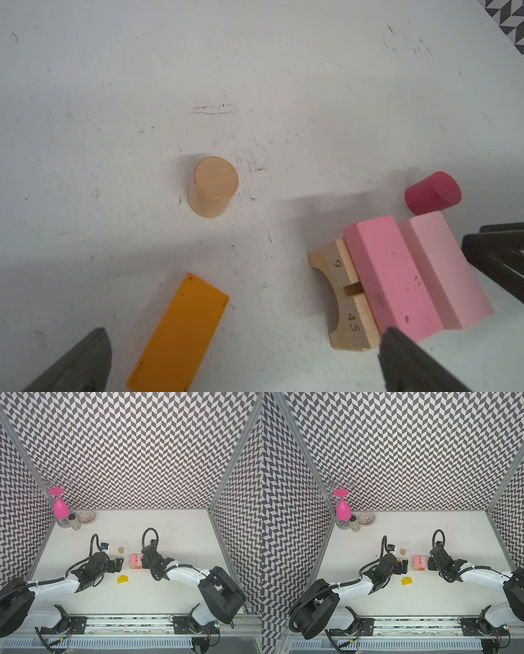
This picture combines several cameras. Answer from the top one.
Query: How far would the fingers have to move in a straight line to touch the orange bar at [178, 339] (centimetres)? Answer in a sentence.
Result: The Euclidean distance from the gripper fingertips to the orange bar at [178, 339] is 6.3 cm.
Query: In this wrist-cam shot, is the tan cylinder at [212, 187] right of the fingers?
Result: No.
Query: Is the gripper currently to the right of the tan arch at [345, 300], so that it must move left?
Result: No.
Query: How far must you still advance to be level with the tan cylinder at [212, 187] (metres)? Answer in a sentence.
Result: The approach-axis offset between the TCP and the tan cylinder at [212, 187] is 0.091 m.
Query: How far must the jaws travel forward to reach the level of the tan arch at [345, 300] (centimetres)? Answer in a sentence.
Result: The along-axis distance from the fingertips to the tan arch at [345, 300] works out to 5.6 cm.
